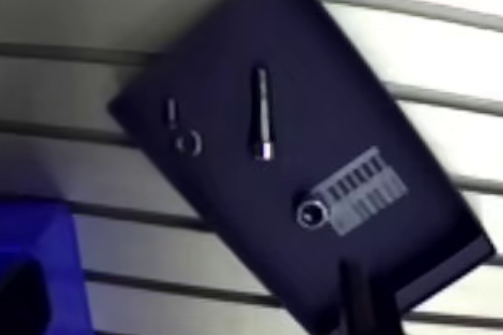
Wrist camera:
What's the actual width across the dark tray, in cm? 13.1
Can you tell how far the dark tray is from the camera, in cm? 38.1
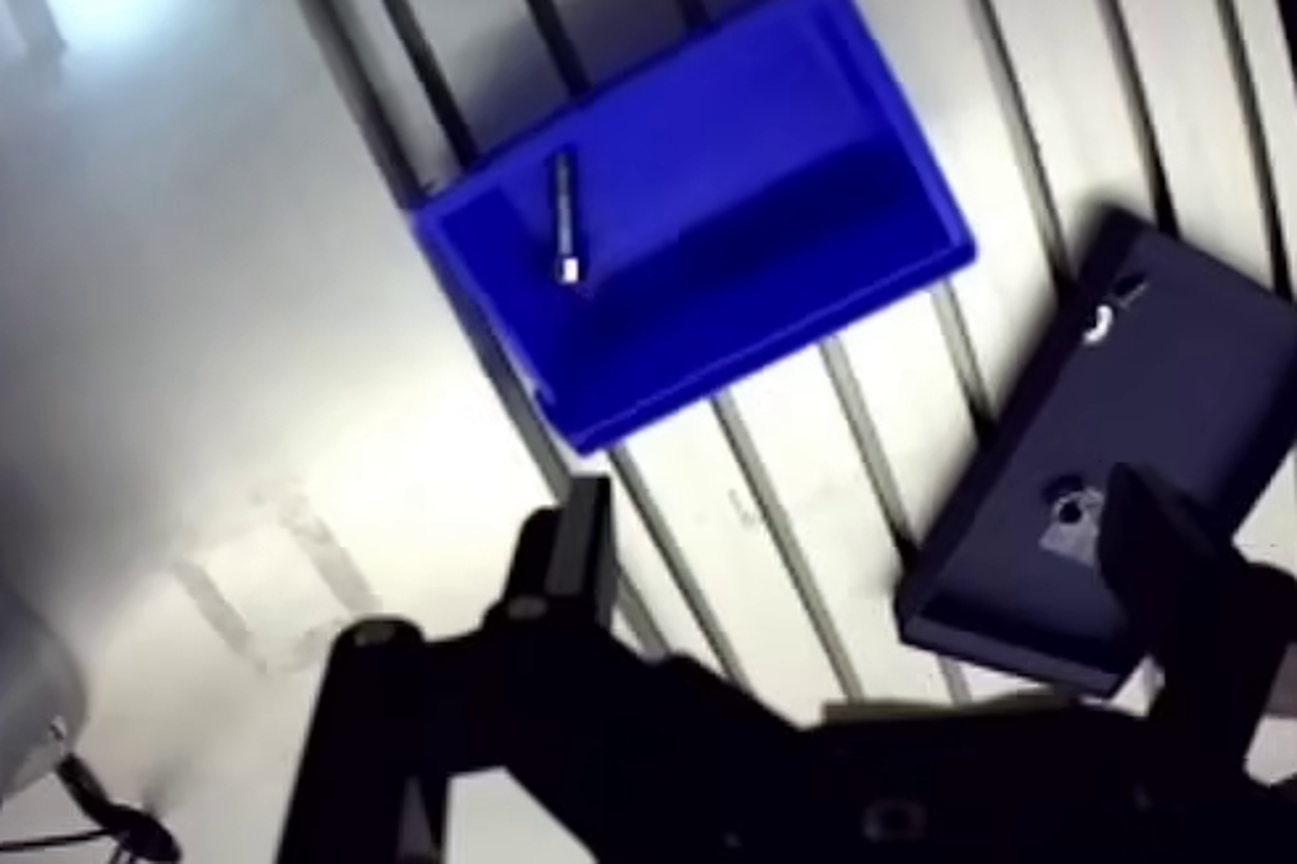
What's the actual width across the blue bin, in cm? 10.4
Can you tell how far the blue bin is from the camera, in cm? 38.3
